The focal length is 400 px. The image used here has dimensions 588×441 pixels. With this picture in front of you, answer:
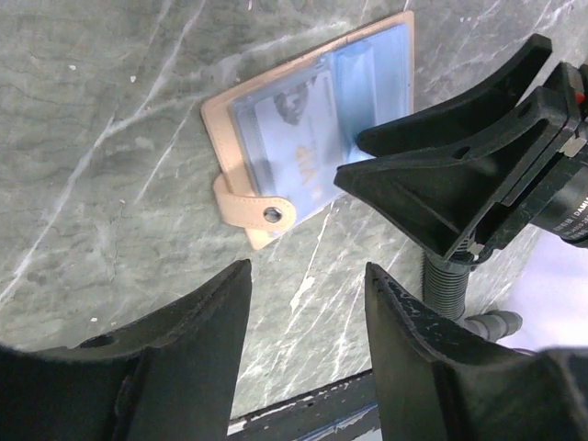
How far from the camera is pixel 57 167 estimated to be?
17.6cm

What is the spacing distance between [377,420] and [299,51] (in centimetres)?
49.7

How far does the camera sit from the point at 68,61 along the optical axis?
162mm

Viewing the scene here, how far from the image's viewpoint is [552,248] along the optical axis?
736 mm

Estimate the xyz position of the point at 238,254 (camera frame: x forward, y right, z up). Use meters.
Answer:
(0.260, -0.035, -0.022)

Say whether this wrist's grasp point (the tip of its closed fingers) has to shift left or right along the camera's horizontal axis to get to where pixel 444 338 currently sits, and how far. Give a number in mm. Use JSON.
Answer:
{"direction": "right", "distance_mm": 25}

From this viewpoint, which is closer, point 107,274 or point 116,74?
point 116,74

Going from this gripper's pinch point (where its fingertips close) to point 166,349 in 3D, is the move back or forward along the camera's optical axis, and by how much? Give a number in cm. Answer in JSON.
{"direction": "back", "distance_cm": 7.7}

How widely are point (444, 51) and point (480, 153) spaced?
166 mm

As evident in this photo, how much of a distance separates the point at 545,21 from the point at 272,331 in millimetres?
403

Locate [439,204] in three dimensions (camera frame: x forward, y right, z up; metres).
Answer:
(0.211, 0.080, 0.009)

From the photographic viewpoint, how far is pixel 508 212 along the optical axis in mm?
194

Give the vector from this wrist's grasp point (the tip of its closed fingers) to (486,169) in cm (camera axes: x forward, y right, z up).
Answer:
(3.4, 8.7, 4.3)

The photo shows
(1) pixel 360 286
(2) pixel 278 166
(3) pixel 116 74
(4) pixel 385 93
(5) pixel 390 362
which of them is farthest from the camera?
(1) pixel 360 286

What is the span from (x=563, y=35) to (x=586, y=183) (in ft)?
1.142

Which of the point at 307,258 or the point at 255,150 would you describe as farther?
the point at 307,258

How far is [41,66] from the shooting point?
0.518 feet

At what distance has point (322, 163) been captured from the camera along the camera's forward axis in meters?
0.262

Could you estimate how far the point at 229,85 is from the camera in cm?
20.8

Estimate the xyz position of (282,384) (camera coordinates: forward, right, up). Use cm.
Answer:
(36.1, -1.0, -14.9)

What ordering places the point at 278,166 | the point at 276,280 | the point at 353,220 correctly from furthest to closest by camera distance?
the point at 353,220 → the point at 276,280 → the point at 278,166

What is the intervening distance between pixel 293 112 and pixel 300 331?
0.637 ft

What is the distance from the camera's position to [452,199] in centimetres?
20.6

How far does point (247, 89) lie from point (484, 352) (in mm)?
183

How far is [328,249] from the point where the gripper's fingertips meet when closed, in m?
0.170

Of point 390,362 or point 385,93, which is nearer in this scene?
point 390,362

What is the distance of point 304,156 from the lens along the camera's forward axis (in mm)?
248
